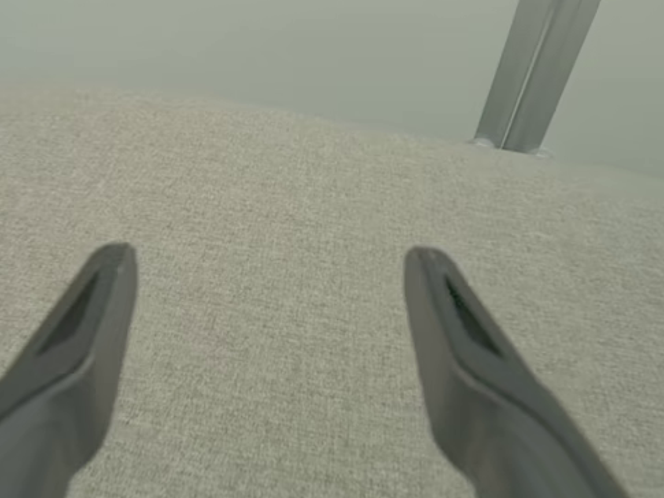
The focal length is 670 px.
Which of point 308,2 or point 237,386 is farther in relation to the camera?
point 308,2

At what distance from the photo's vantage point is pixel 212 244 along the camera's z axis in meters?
0.30

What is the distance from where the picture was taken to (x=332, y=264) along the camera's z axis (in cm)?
30.0

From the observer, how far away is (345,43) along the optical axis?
0.72m

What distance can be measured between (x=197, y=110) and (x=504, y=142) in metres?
0.44

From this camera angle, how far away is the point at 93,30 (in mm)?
726

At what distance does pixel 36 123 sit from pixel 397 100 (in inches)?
17.95

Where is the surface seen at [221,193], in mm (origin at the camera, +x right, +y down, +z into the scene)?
(-56, -29, 334)

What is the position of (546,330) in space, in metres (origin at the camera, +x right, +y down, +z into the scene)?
(0.088, 0.033, 0.289)

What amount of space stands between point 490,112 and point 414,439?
58.2 centimetres

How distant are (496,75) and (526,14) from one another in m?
0.07

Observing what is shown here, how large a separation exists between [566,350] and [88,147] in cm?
26.1

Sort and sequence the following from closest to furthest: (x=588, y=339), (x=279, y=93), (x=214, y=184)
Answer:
(x=588, y=339) < (x=214, y=184) < (x=279, y=93)

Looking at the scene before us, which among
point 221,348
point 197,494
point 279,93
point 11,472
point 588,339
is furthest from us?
point 279,93

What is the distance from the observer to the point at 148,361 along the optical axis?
238mm

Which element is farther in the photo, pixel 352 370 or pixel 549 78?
pixel 549 78

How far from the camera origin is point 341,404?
23.8cm

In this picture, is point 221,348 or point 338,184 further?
point 338,184

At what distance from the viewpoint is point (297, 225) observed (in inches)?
12.63

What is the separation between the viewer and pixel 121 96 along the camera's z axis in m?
0.43

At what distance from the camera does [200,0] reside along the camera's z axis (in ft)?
2.30

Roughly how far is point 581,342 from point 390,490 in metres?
0.12

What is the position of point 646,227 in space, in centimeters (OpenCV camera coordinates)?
(16.9, -1.2, 38.3)
